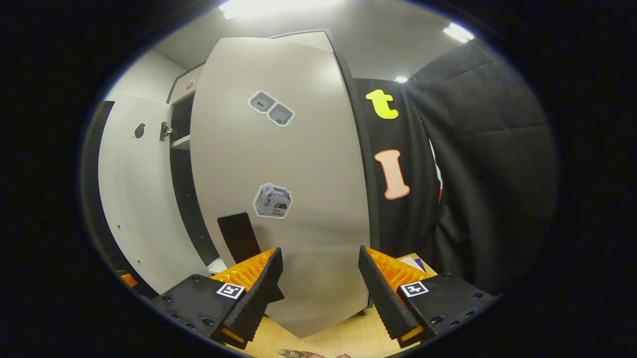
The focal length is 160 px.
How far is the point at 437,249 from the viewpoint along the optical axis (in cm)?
72.7

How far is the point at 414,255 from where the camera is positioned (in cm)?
68.7

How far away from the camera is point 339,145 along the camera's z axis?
26.3 cm

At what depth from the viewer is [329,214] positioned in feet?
0.913

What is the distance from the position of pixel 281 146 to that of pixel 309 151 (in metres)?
0.049

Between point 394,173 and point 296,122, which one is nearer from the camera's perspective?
point 296,122

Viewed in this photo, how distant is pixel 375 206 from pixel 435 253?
942 millimetres

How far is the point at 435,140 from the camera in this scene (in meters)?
0.735

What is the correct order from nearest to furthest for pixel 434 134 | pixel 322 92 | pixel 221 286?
pixel 221 286 < pixel 322 92 < pixel 434 134

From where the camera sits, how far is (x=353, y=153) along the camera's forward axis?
26.5 cm

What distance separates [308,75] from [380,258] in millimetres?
346

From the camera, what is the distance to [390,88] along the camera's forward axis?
888 millimetres

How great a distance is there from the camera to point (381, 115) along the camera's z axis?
86.1 cm

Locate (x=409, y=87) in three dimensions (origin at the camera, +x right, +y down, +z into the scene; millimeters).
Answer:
(654, -777, 806)

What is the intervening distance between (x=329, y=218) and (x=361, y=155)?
0.139m

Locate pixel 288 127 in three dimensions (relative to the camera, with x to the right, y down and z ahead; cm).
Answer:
(-5.3, -10.8, 25.5)

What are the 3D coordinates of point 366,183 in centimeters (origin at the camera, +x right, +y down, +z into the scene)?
(8.4, 0.1, 27.1)

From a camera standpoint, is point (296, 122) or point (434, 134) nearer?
point (296, 122)

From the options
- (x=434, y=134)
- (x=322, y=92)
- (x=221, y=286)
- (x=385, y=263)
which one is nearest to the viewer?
(x=221, y=286)

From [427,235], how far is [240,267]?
108.9 centimetres

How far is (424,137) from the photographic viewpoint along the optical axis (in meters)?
0.815

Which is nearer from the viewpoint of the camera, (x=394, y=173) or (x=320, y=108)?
(x=320, y=108)
